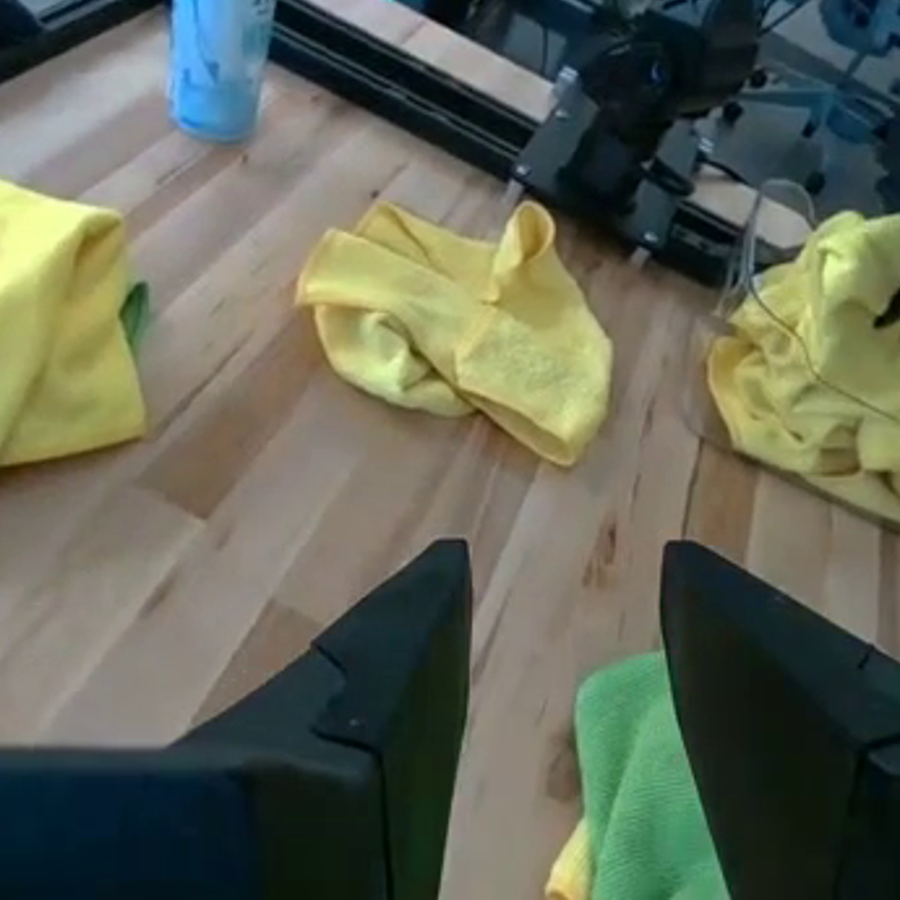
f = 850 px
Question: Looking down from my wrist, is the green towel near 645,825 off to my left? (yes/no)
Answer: No.

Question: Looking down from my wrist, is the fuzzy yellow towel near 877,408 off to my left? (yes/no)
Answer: No.

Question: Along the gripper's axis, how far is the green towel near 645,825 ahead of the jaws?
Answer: Approximately 0.164 m.

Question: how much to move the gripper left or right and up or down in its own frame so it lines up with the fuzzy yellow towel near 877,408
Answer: Right by 0.214 m, then down by 0.099 m.

